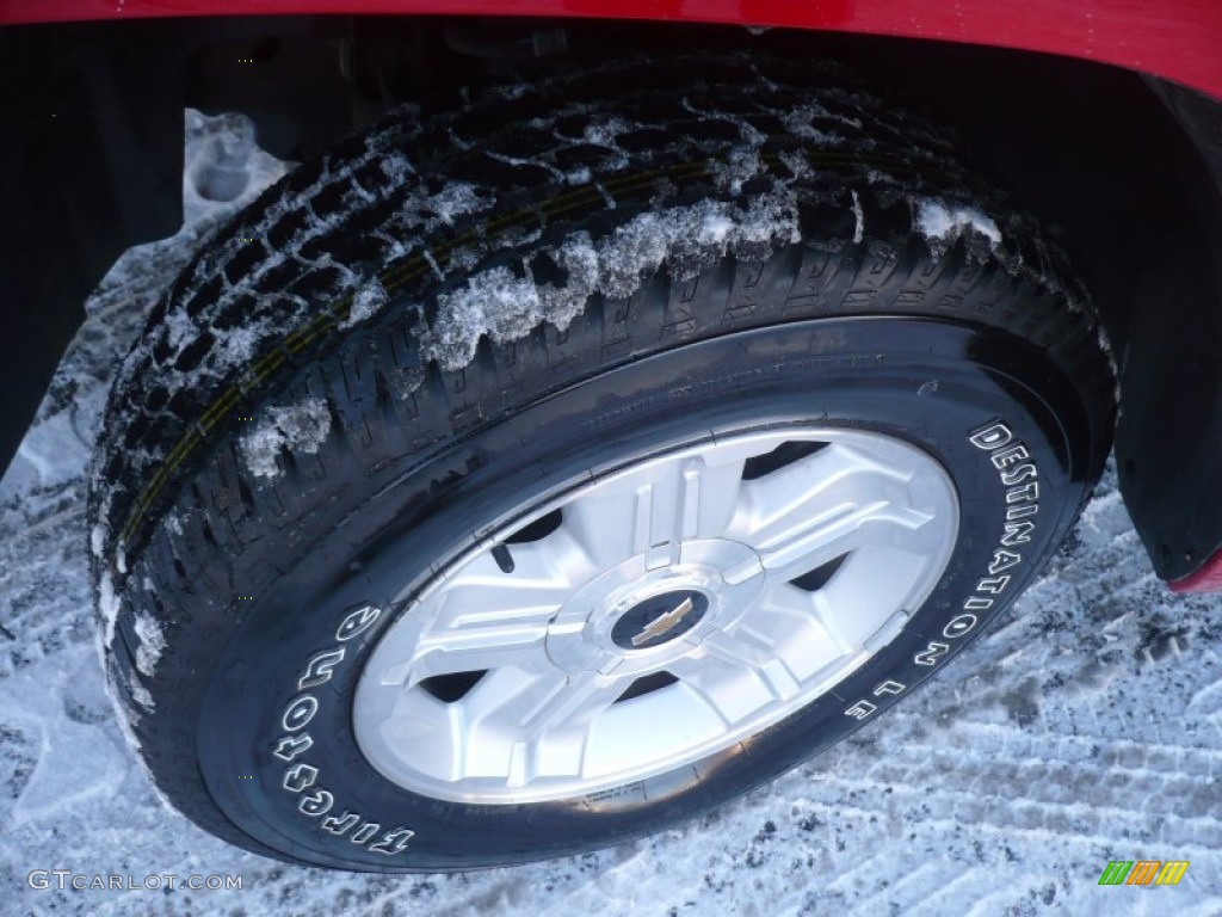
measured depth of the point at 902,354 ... 127 cm.
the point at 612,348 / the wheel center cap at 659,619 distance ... 33 cm.
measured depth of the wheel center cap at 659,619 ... 147 cm.
